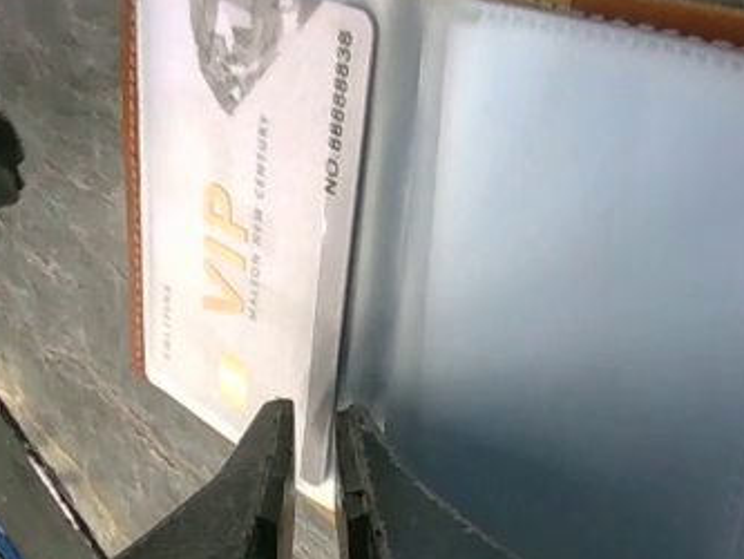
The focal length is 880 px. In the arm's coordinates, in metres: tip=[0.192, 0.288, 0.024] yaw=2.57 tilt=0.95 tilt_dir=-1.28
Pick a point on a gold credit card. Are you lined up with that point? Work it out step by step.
Gold credit card: pixel (251, 68)
Spot straight below the gripper: (321, 417)
Gap right in the picture ~ -0.014 m
Gap up in the picture ~ 0.057 m
Picture right, in the arm's axes = (cos(yaw), sin(yaw)) = (cos(2.57), sin(2.57)) = (-0.841, 0.541)
Picture up, in the arm's axes = (-sin(yaw), cos(yaw)) = (-0.541, -0.841)
Move = gap right * picture right + gap up * picture up = -0.014 * (-0.841, 0.541) + 0.057 * (-0.541, -0.841) = (-0.019, -0.056) m
New position = tip + move = (0.192, 0.288) + (-0.019, -0.056) = (0.173, 0.232) m
Distance to move = sqrt((-0.019)**2 + (-0.056)**2) = 0.059 m
Lined up (within 0.02 m)? 0.059 >= 0.02, so no
